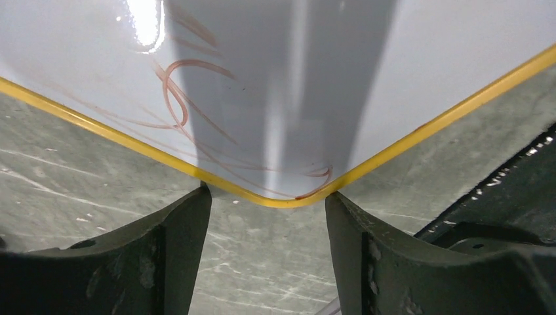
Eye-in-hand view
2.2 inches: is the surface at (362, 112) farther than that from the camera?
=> yes
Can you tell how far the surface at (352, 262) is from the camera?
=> approximately 9.1 centimeters
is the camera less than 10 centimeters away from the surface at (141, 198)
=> no
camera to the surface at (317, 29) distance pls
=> approximately 8.1 centimeters
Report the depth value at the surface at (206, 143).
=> approximately 12.0 centimeters
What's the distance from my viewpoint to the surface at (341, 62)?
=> approximately 8.9 centimeters
